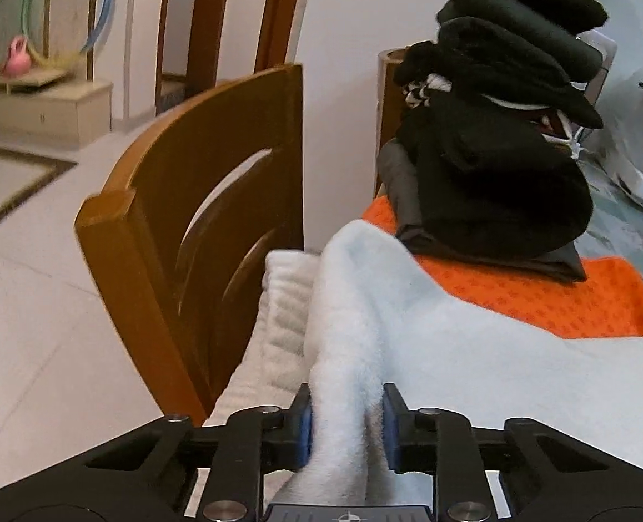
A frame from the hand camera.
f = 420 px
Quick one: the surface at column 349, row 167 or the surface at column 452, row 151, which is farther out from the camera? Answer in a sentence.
It would be the surface at column 349, row 167.

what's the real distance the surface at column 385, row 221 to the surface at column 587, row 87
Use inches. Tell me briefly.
Best guess: 30.7 inches.

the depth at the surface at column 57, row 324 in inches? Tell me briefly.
Approximately 47.1 inches.

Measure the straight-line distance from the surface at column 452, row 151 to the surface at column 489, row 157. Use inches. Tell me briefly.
About 2.0 inches.

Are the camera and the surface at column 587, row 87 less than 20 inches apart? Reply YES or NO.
NO

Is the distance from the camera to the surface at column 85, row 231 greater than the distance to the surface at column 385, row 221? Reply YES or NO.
NO

